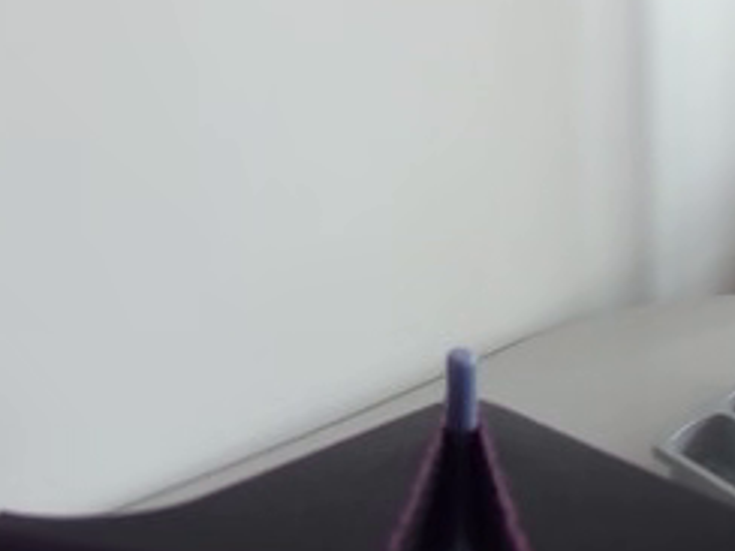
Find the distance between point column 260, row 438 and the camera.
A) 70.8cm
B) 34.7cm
A
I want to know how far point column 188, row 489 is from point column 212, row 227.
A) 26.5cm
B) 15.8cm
A
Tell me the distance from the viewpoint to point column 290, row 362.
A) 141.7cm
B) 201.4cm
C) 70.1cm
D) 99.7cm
C
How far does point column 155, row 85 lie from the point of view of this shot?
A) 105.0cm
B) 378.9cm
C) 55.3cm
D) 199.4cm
C
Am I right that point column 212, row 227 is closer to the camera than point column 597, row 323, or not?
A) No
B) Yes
B
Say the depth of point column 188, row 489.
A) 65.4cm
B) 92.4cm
A
